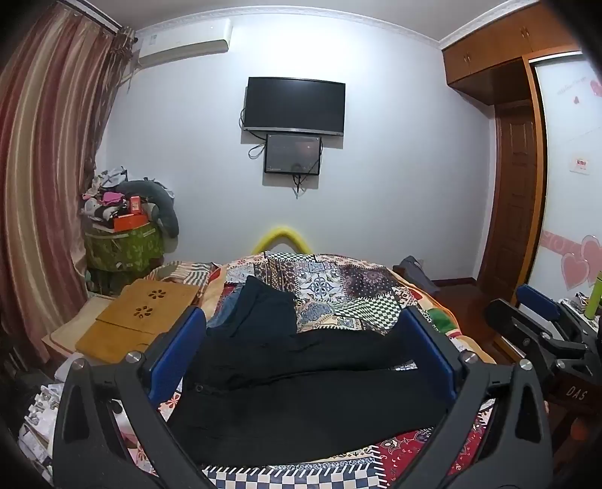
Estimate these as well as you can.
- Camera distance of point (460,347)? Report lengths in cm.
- 46.4 cm, roughly.
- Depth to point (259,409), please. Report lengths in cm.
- It's about 30.2 cm away.
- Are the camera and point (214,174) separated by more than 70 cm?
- Yes.
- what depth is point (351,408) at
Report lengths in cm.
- Looks like 29.6 cm.
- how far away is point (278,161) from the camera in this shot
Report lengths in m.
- Close to 1.575 m.
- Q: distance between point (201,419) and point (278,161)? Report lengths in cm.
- About 156.6 cm, straight-line.
